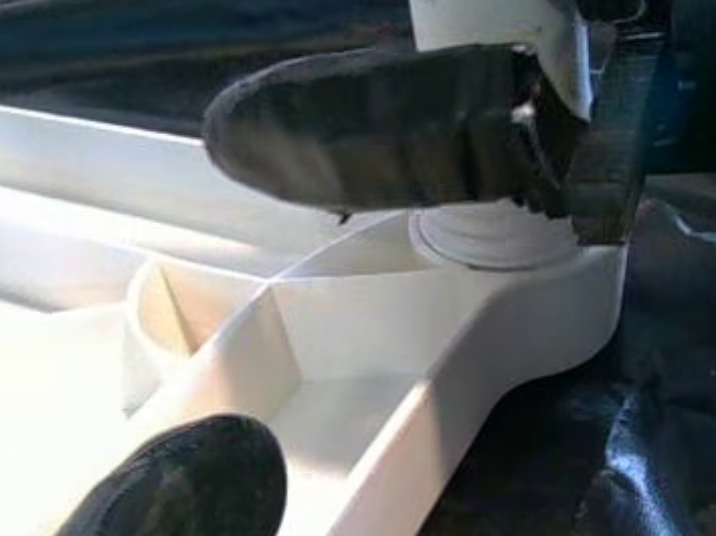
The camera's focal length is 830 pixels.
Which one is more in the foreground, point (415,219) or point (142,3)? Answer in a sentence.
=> Point (415,219) is closer.
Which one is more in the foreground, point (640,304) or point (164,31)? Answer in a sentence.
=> Point (640,304) is closer.
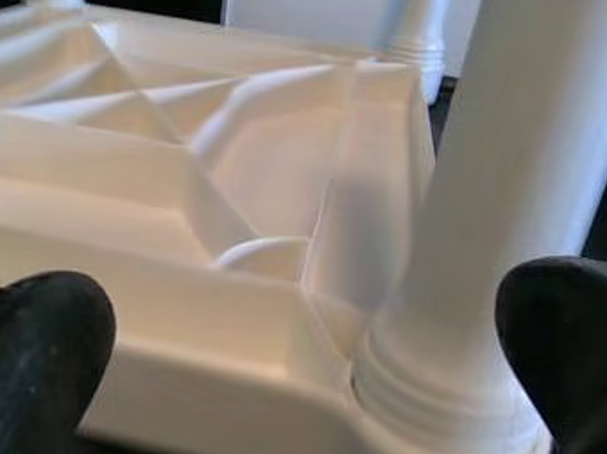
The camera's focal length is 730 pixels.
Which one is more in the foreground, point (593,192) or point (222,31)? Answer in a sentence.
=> Point (593,192) is closer.
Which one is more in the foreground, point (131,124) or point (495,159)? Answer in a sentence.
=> Point (495,159) is closer.
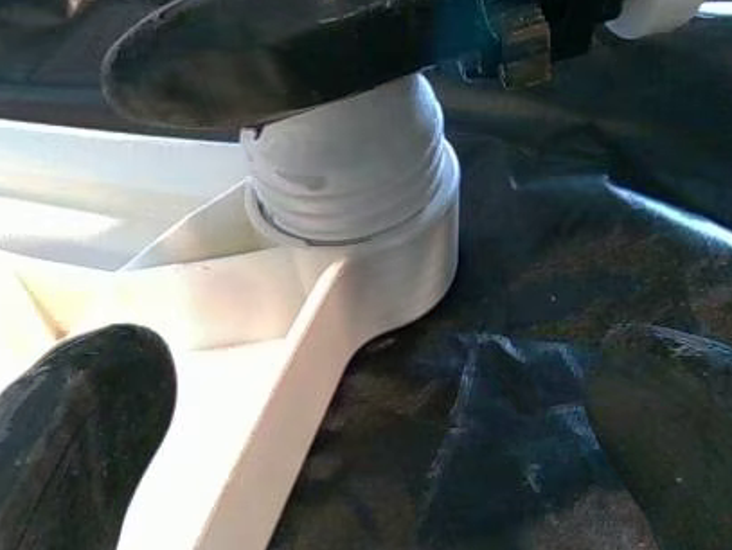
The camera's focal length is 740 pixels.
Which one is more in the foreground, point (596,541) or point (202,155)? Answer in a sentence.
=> Point (596,541) is closer.
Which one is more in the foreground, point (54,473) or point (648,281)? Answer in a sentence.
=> Point (54,473) is closer.
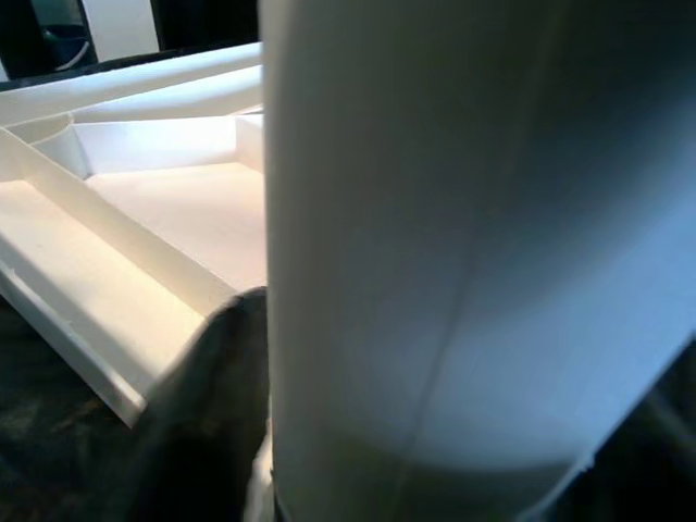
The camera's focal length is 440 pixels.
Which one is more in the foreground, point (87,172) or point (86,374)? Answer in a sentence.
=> Point (86,374) is closer.
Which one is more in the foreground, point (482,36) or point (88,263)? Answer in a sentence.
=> Point (482,36) is closer.
